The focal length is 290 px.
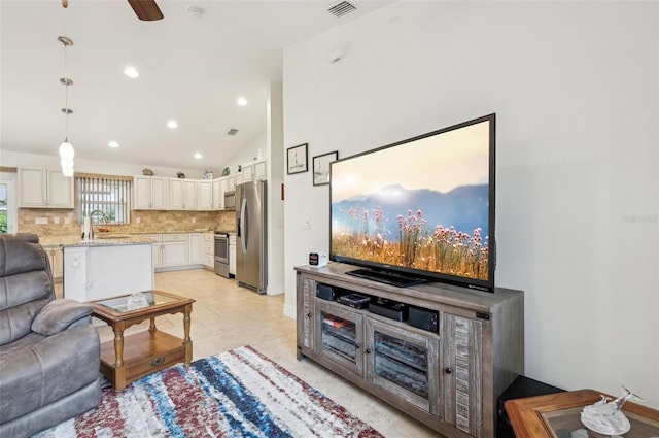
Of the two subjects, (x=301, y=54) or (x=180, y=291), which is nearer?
(x=301, y=54)

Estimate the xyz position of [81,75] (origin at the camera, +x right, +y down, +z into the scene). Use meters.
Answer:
(-3.32, -1.92, 3.90)

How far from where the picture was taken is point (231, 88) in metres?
4.48

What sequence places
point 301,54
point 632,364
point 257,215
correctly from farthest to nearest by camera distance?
point 257,215 > point 301,54 > point 632,364

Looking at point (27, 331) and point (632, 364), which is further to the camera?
point (27, 331)

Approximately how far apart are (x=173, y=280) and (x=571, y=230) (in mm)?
5961

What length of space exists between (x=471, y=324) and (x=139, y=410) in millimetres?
1985

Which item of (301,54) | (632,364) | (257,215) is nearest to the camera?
(632,364)

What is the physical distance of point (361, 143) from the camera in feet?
8.87

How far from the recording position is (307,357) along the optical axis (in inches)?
95.3

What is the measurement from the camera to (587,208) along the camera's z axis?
4.99ft

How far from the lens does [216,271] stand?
6148 millimetres

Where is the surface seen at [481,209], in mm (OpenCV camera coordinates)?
(769, -47, 1476)

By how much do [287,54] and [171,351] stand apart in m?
3.36

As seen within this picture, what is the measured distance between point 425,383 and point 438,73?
2055mm

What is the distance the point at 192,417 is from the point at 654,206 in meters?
2.65

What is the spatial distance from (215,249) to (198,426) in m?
4.88

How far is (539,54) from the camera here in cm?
167

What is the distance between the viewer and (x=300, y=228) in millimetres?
3348

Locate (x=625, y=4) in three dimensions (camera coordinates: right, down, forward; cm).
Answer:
(145, -105, 143)

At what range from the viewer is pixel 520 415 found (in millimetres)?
1052

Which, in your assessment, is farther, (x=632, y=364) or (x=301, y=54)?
(x=301, y=54)

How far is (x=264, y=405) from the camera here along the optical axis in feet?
6.01
